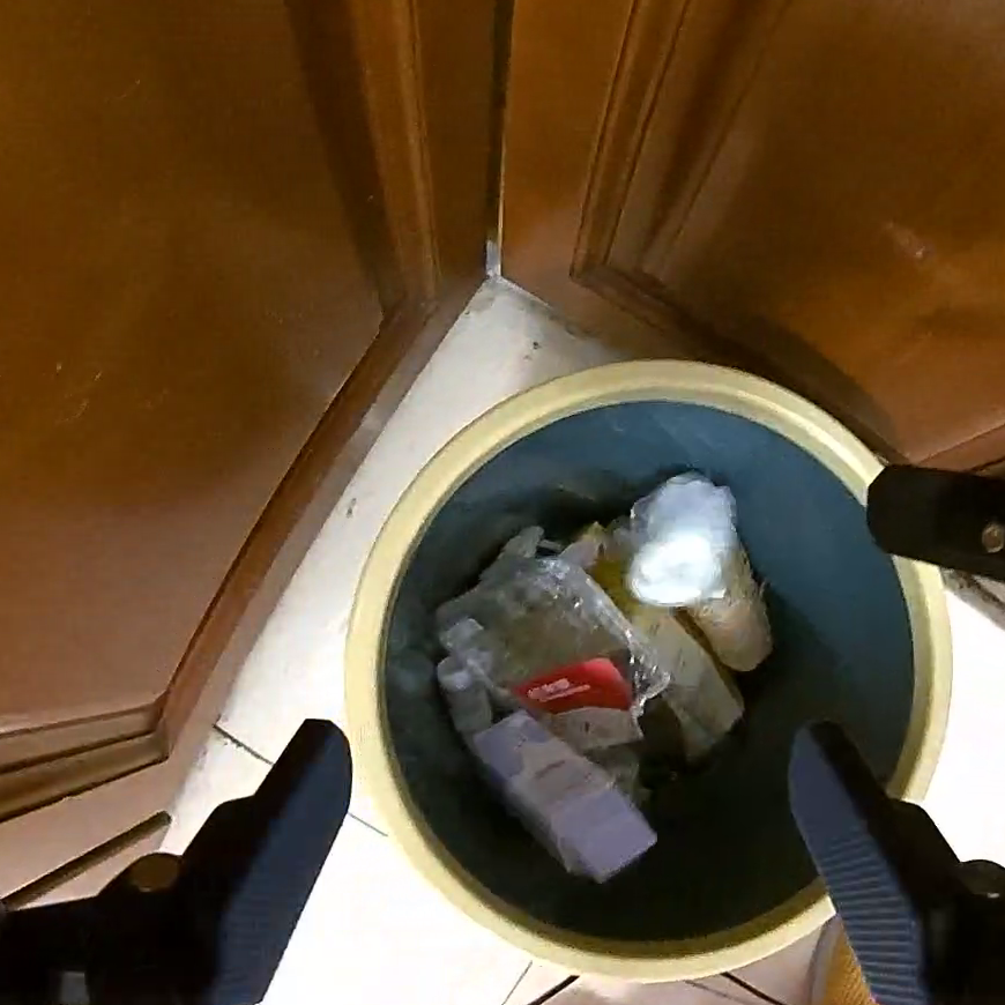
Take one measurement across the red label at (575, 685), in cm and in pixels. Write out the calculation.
Physical size ≈ 5.9 cm
Edge pixels: (515, 689), (626, 683)
Size in the image = √((626 − 515)² + (689 − 683)²) = 111 px
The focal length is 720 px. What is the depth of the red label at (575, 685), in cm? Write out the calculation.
Depth = focal length × physical size ÷ size in the image = 720 × 5.9 ÷ 111 = 38.3 cm
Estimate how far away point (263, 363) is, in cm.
24.9
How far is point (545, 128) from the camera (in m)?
0.288
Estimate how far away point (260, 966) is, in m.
0.078
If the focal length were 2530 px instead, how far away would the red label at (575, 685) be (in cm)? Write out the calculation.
Depth = focal length × physical size ÷ size in the image = 2530 × 5.9 ÷ 111 = 134.5 cm
